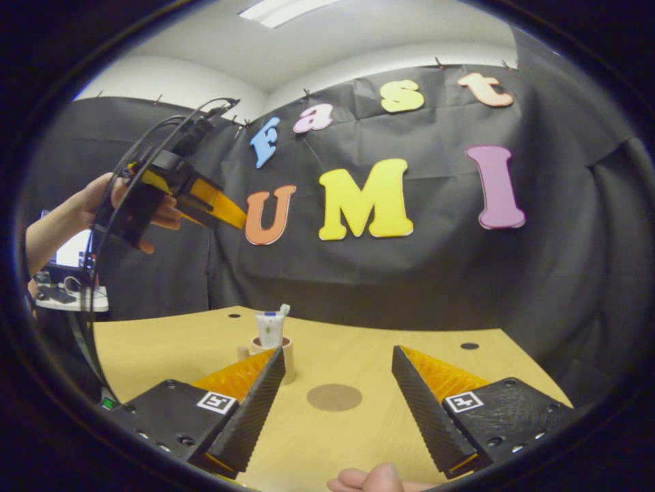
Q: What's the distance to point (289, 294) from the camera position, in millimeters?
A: Maybe 827 millimeters.
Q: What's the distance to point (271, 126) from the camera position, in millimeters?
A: Maybe 1138 millimeters.
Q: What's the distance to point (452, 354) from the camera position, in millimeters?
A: Maybe 383 millimeters.
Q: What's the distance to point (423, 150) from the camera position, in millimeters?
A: Maybe 626 millimeters.
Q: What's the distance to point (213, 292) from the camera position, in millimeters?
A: Maybe 1151 millimeters.
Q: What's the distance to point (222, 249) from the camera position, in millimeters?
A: Maybe 1123 millimeters.
